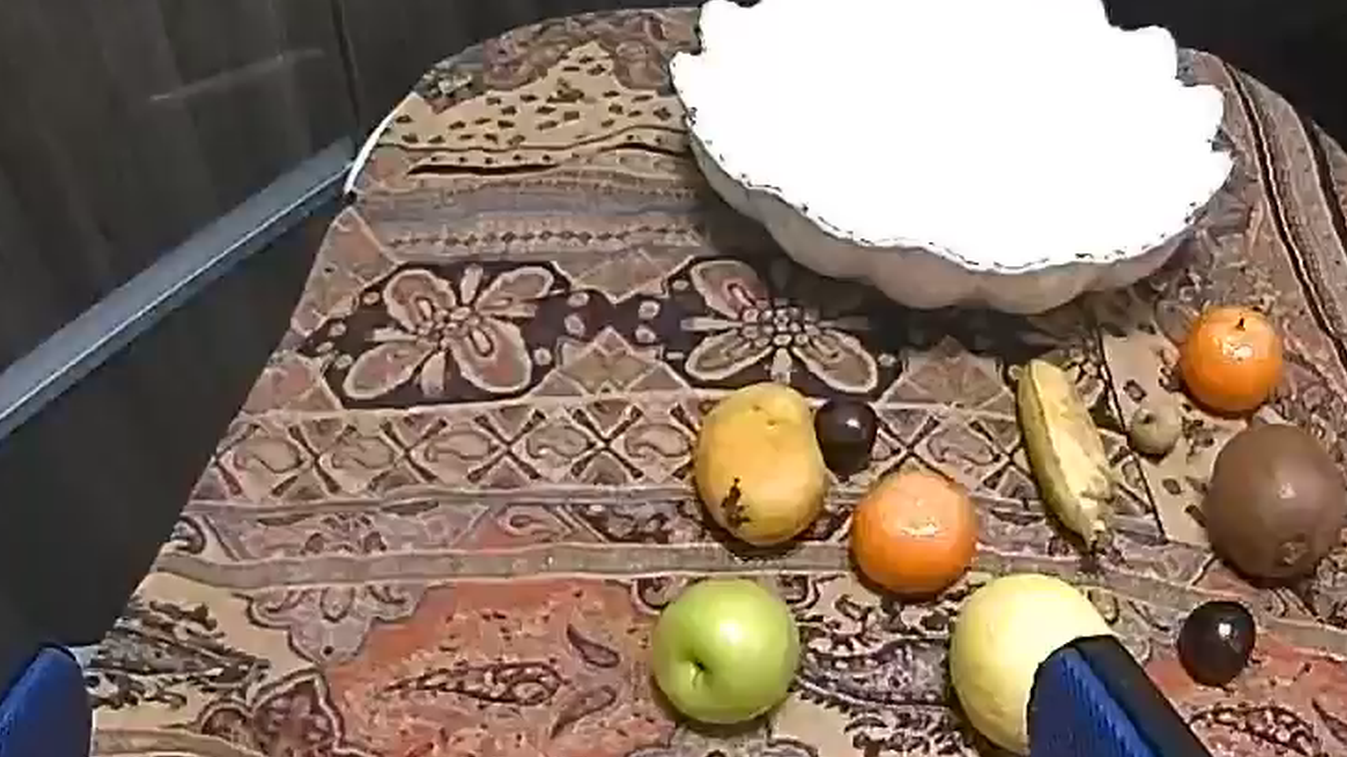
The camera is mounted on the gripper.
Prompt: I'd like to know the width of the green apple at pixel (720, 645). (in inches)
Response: about 1.9 inches

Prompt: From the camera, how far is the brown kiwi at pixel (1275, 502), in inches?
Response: about 14.1 inches

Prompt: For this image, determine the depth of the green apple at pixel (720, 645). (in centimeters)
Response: about 34.4 centimeters

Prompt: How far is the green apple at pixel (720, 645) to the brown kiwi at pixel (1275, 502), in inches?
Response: about 8.6 inches

